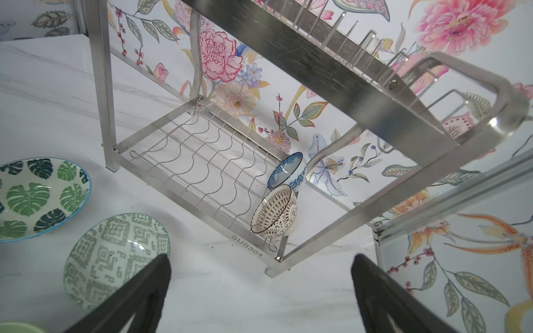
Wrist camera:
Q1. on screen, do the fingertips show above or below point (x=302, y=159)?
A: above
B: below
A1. B

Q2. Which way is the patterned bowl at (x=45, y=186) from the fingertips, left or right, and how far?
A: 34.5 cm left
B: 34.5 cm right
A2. A

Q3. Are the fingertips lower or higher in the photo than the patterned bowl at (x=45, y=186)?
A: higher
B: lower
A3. B

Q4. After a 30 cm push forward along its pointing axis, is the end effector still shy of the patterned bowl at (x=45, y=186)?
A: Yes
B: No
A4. B

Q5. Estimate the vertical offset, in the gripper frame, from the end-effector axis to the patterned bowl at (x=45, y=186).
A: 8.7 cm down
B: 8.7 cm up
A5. A

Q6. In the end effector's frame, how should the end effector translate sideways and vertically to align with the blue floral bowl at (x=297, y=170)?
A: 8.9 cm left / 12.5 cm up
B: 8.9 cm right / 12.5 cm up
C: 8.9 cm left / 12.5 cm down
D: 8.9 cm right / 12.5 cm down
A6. D

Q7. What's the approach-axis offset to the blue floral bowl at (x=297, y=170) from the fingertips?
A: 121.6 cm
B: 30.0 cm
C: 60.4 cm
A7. B

